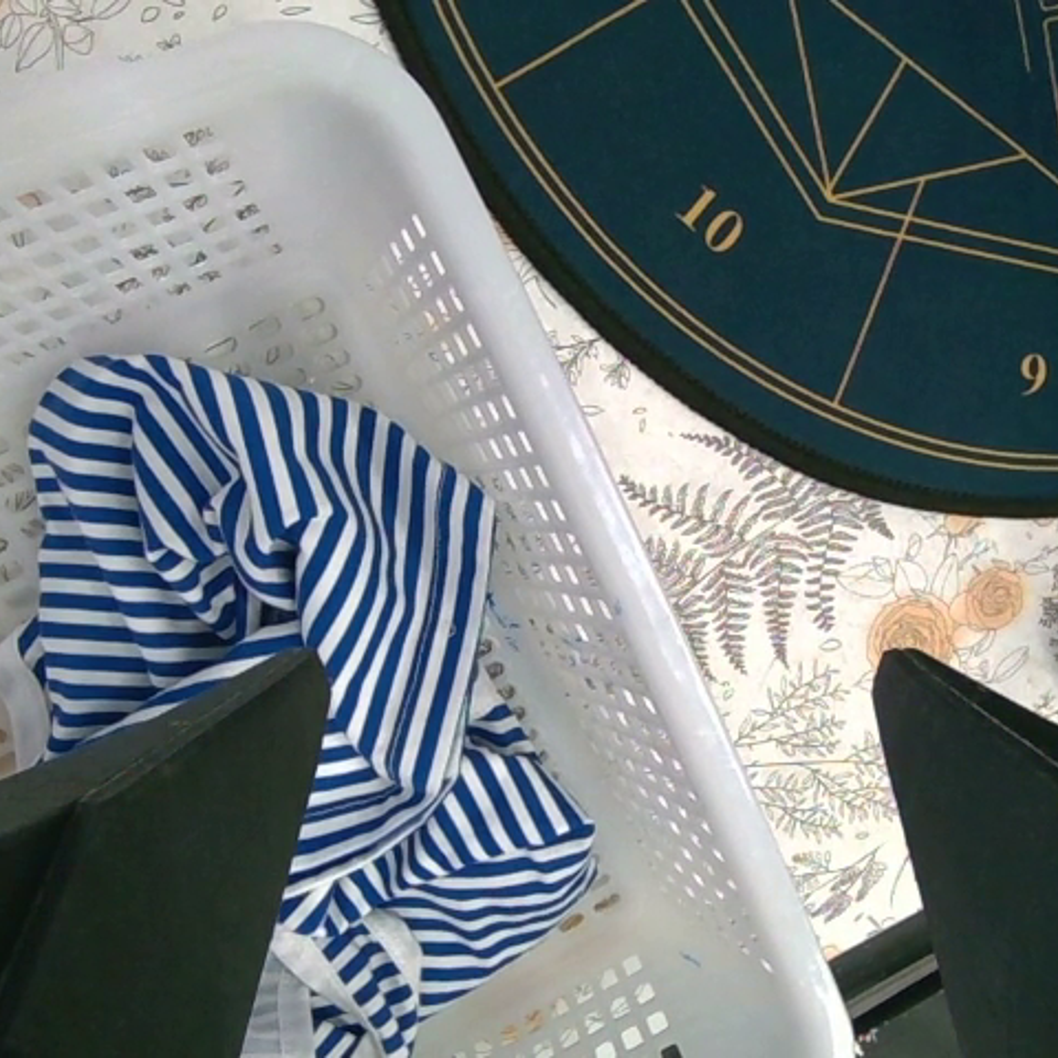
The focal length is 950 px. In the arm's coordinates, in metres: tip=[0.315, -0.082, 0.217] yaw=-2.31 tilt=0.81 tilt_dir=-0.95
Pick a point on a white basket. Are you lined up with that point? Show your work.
White basket: pixel (208, 208)
Spot straight below the gripper: (500, 550)
Gap right in the image ≈ -0.084 m
Gap up in the image ≈ 0.099 m
Image right, in the arm's axes = (cos(yaw), sin(yaw)) = (cos(-2.31), sin(-2.31)) = (-0.674, -0.739)
Image up, in the arm's axes = (-sin(yaw), cos(yaw)) = (0.739, -0.674)
Move = gap right * image right + gap up * image up = -0.084 * (-0.674, -0.739) + 0.099 * (0.739, -0.674) = (0.130, -0.005) m
Target = tip + move = (0.315, -0.082) + (0.130, -0.005) = (0.445, -0.087) m
Length of the move = sqrt(0.130^2 + (-0.005)^2) = 0.130 m
Lined up (within 0.02 m)? 0.130 >= 0.02, so no
